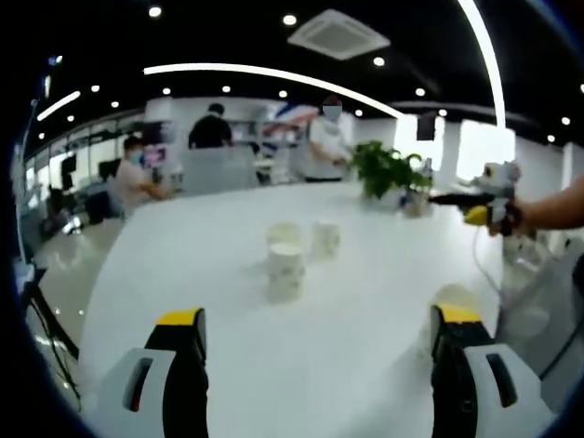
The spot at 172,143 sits 2451mm from the camera.
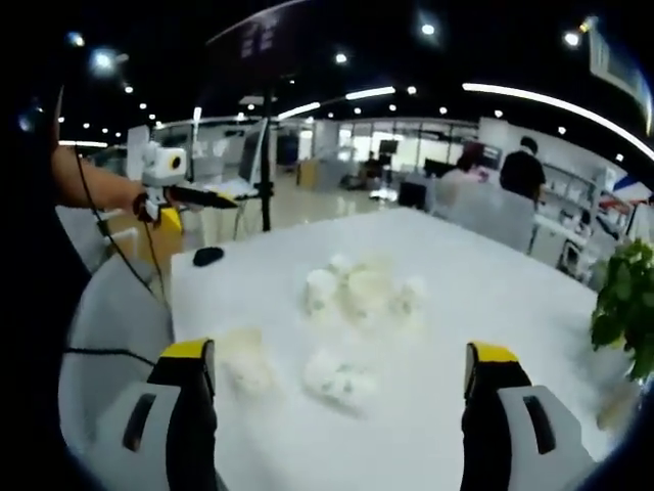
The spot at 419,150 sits 5239mm from the camera.
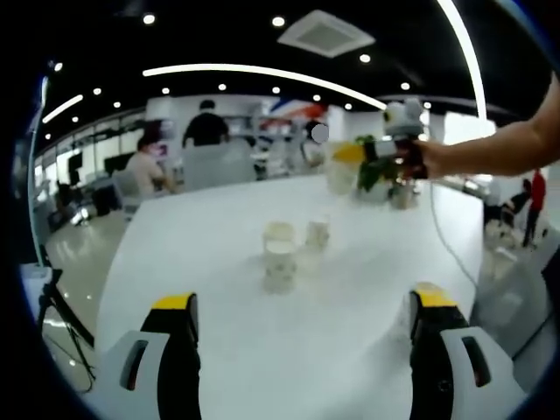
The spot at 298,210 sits 720mm from the camera.
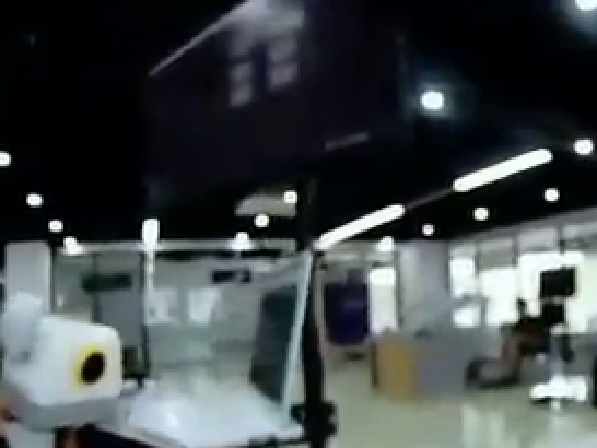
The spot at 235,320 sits 6483mm from the camera.
